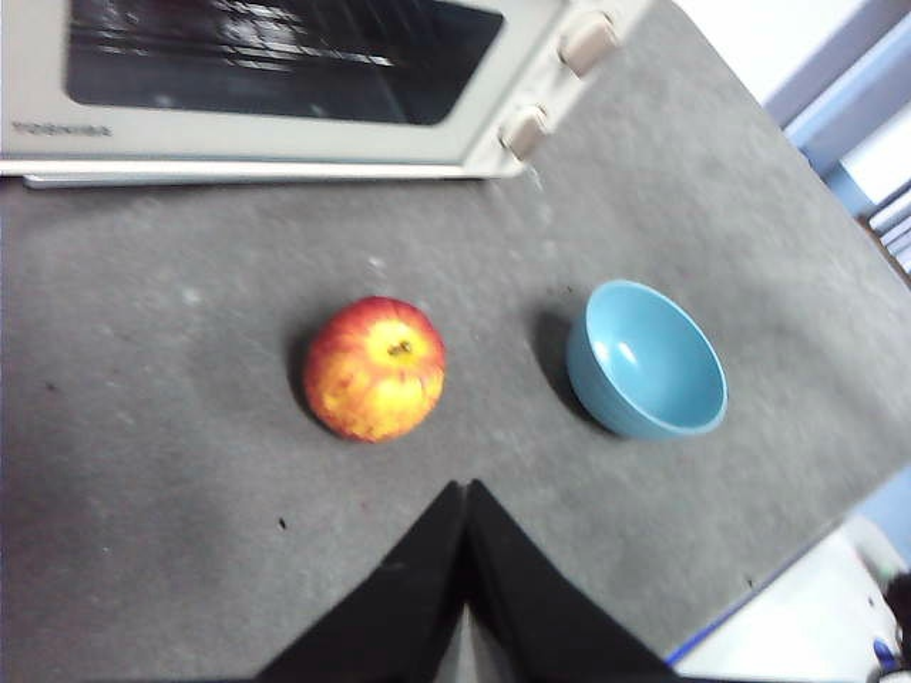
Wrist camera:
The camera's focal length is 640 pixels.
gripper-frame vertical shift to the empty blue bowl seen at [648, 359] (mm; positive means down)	118
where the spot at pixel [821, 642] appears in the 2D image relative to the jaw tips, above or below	below
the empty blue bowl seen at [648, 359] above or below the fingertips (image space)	above
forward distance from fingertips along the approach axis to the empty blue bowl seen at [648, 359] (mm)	362
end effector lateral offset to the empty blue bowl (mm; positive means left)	-140
